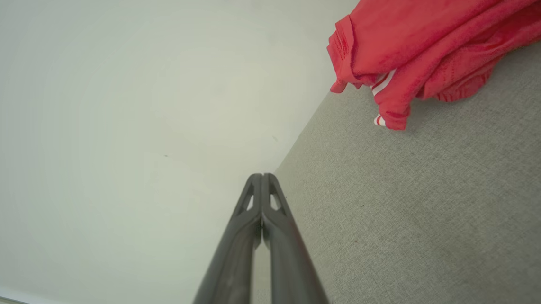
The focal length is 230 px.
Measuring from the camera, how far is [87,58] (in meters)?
0.520

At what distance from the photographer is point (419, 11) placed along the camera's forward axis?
202 mm

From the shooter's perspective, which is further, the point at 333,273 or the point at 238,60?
the point at 238,60

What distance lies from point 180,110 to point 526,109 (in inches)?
22.92

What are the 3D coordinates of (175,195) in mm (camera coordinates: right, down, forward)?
(-274, 124, 662)

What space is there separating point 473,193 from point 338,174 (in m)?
0.154

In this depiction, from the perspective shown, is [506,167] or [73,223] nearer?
[506,167]

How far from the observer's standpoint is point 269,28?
1.719 feet

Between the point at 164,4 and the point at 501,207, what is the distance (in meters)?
0.609

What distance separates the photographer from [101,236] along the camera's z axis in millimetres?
697

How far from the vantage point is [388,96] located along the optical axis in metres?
0.208

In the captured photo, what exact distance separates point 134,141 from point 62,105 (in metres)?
0.176

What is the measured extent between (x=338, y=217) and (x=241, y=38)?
442 millimetres

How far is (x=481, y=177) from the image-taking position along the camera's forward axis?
15.0 centimetres

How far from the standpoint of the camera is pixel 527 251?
11.5cm

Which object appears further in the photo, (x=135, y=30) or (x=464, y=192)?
(x=135, y=30)

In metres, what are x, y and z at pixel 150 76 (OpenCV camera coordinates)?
(-0.274, -0.172, 0.545)

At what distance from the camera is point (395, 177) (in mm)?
209

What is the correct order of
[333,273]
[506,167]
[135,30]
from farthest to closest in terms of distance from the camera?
[135,30]
[333,273]
[506,167]

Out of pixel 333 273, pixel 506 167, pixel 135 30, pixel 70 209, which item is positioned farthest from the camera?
pixel 70 209

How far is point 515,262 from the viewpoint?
11.7 centimetres

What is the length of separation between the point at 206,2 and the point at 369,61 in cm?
41.1

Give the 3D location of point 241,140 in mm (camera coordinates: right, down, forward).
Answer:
(-77, -31, 614)
